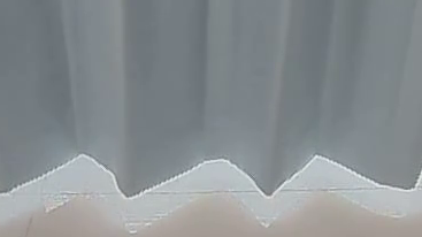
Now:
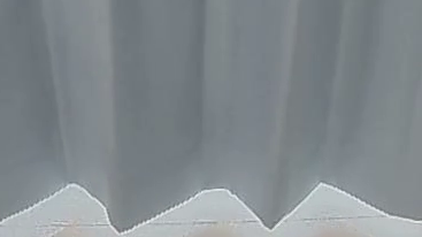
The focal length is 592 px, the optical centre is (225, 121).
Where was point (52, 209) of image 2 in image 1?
[63, 178]
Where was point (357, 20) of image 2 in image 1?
[348, 0]
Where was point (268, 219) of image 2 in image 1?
[266, 187]
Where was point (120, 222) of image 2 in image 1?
[127, 189]
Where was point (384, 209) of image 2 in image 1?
[374, 179]
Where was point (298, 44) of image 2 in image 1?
[293, 21]
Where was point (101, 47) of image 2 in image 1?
[113, 22]
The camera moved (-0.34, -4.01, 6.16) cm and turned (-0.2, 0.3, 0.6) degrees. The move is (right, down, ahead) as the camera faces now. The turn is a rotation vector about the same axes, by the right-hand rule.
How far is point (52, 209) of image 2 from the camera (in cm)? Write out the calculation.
Match in image 1: (63, 178)
Lens distortion: too large to triangulate
Depth: about 88.9 cm
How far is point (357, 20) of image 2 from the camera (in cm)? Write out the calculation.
Match in image 1: (348, 0)
Lens distortion: small
Without the rotation = (348, 0) rotated by (0.2, -0.3, -0.6) degrees = (344, -3)
Disparity in y = -3 - 20 = -23 px
Pixels from centre = -3 - 121 = -124 px
Depth = (focal length * move down - pixels from centre * move ahead) / disparity = (592 * (-4.01) - (-124) * 6.16) / (-23) = (-2373.92 - (-763.84)) / (-23) = -1610.08 / (-23) = 70.0 cm
